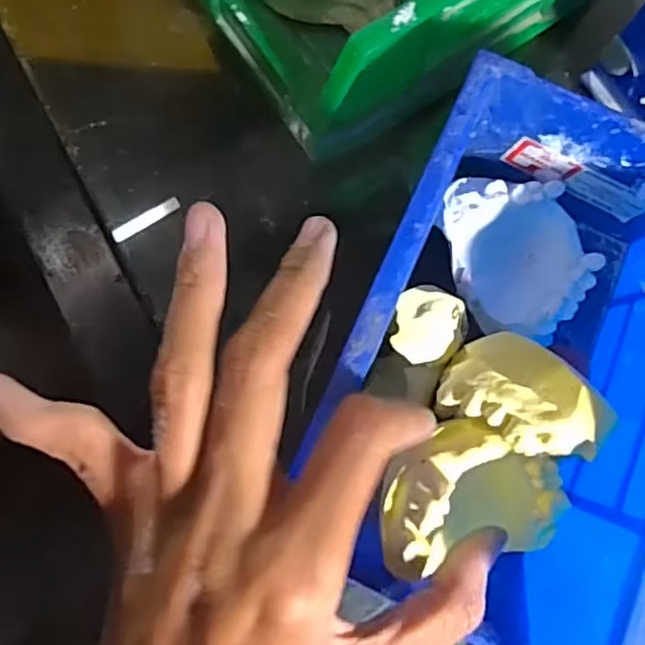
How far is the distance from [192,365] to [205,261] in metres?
0.027

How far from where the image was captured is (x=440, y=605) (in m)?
0.203

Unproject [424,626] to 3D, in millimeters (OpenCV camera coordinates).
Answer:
(29, 82, 200)

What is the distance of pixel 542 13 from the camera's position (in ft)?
0.920

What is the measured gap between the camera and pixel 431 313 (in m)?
0.215

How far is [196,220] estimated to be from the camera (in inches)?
6.69

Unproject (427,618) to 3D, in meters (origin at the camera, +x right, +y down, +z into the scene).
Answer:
(0.030, 0.080, 0.201)

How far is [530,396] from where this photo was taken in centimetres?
20.2

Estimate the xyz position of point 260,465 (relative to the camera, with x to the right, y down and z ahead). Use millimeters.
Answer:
(-15, 33, 168)

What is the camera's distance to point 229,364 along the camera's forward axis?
168mm

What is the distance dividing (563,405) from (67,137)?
23.3 cm

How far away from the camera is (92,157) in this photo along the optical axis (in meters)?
0.283

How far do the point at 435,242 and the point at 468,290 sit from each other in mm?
21

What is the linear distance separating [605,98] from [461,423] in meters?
0.167

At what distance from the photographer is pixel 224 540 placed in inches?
6.46

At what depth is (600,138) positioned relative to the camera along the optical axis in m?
0.204
